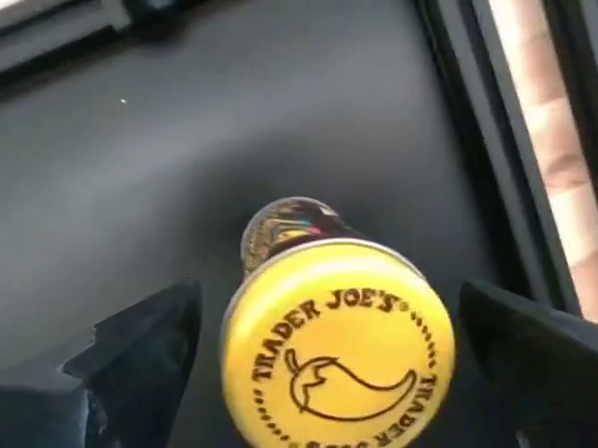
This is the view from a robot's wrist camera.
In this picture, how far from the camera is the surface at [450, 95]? Around 180 mm
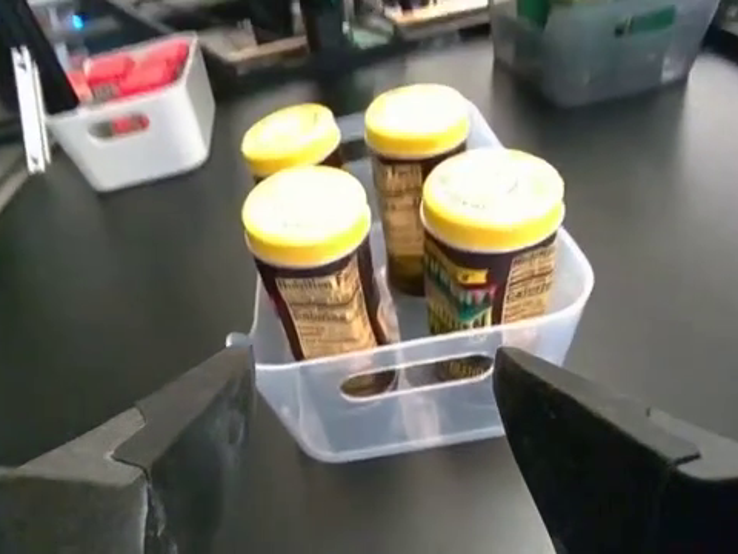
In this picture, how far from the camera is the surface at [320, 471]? Around 252 mm
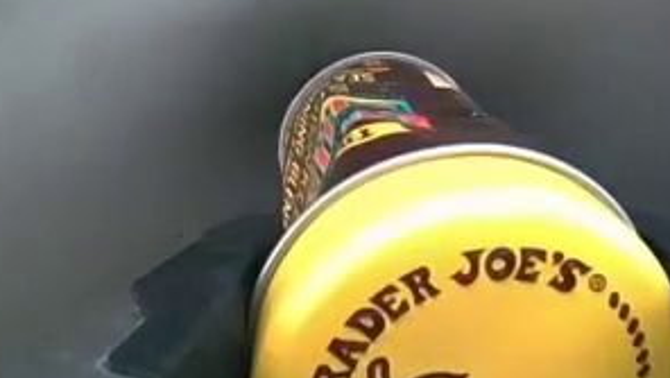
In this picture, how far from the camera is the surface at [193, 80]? Around 179 mm
